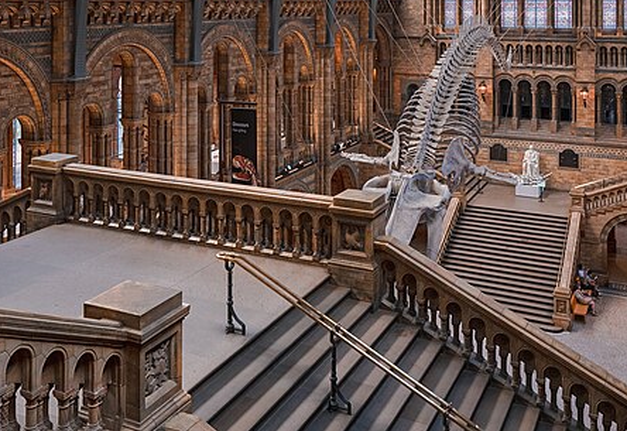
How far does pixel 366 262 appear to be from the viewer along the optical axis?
8.24 m

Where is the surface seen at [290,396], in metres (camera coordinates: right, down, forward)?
(-0.18, 1.42, 6.61)

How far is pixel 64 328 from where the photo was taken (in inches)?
191

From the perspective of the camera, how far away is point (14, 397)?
15.5 ft

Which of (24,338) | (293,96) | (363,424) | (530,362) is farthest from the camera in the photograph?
(293,96)

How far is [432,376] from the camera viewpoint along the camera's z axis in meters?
7.73

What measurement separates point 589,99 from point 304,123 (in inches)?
505

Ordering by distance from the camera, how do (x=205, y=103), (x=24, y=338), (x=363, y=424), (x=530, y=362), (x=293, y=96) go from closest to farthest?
(x=24, y=338) → (x=363, y=424) → (x=530, y=362) → (x=205, y=103) → (x=293, y=96)

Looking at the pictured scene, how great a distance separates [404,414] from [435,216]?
43.9 feet

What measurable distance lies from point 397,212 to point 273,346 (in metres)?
11.3

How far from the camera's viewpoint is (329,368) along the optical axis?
715 centimetres

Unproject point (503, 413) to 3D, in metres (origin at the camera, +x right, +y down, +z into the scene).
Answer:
(1.75, 1.78, 7.58)

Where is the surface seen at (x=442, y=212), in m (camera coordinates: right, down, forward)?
(3.45, -0.12, 21.33)

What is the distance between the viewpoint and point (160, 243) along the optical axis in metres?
9.37

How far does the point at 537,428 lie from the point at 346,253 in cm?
244

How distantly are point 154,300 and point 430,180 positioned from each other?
1490 cm

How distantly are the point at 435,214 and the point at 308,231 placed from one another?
38.1 ft

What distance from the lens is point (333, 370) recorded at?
21.3ft

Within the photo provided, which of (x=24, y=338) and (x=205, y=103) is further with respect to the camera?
(x=205, y=103)

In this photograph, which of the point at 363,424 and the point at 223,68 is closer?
the point at 363,424

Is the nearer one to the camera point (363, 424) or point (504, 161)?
point (363, 424)

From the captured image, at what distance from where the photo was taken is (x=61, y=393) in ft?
16.2

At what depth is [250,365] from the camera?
6.67 metres
